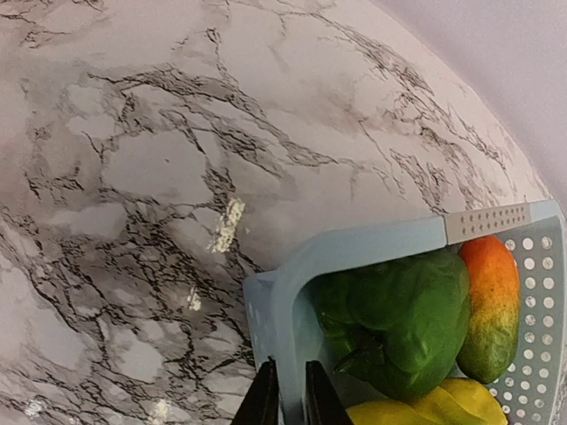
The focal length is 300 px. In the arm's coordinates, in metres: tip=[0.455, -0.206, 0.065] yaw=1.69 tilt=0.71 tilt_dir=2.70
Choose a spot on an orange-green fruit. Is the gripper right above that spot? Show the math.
Orange-green fruit: pixel (487, 353)
Spot straight below the gripper: (249, 341)
Error right in the picture ≈ 0.124 m
Error up in the picture ≈ -0.021 m
Picture right, in the arm's axes = (cos(yaw), sin(yaw)) = (cos(1.69), sin(1.69)) = (-0.119, 0.993)
Picture up, in the arm's axes = (-sin(yaw), cos(yaw)) = (-0.993, -0.119)
Move = error right · picture right + error up · picture up = 0.124 · (-0.119, 0.993) + (-0.021) · (-0.993, -0.119) = (0.006, 0.126) m
New position = tip + move = (0.455, -0.206) + (0.006, 0.126) = (0.461, -0.080) m
Length of the move = √(0.006² + 0.126²) = 0.126 m
Lined up (within 0.02 m)? 0.126 ≥ 0.02, so no
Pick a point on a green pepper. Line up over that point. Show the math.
Green pepper: pixel (394, 316)
Spot straight below the gripper: (249, 341)
Error right in the picture ≈ 0.046 m
Error up in the picture ≈ 0.015 m
Picture right, in the arm's axes = (cos(yaw), sin(yaw)) = (cos(1.69), sin(1.69)) = (-0.119, 0.993)
Picture up, in the arm's axes = (-sin(yaw), cos(yaw)) = (-0.993, -0.119)
Move = error right · picture right + error up · picture up = 0.046 · (-0.119, 0.993) + 0.015 · (-0.993, -0.119) = (-0.020, 0.044) m
New position = tip + move = (0.455, -0.206) + (-0.020, 0.044) = (0.435, -0.162) m
Length of the move = √((-0.020)² + 0.044²) = 0.048 m
Lined up to begin with (within 0.02 m)? 0.048 ≥ 0.02, so no
